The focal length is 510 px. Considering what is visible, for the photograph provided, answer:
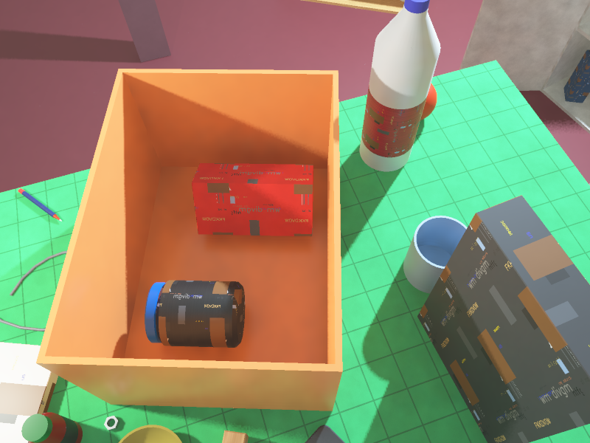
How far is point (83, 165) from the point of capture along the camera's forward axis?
2.02 meters

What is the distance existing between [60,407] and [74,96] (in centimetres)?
181.8

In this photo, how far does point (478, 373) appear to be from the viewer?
1.999 feet

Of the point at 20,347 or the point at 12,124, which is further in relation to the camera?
the point at 12,124

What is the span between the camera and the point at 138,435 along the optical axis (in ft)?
2.15

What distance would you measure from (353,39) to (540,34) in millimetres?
794

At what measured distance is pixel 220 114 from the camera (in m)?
0.76

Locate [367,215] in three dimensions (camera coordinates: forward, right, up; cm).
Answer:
(83.0, 11.8, 1.0)

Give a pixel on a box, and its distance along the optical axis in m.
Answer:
(254, 199), 0.745 m

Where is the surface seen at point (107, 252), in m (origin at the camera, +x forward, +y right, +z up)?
(0.653, -0.240, -0.040)

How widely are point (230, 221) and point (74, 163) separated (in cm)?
149.5

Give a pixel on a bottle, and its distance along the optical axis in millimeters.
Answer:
(51,429), 602 millimeters

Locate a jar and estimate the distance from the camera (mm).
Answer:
(195, 314), 659 mm

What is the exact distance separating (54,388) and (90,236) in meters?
0.25

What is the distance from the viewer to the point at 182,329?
0.66m

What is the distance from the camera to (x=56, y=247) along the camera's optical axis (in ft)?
2.66

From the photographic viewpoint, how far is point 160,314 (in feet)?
2.17

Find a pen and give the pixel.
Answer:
(38, 204)

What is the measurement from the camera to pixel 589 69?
1.96 meters

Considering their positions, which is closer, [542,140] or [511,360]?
[511,360]
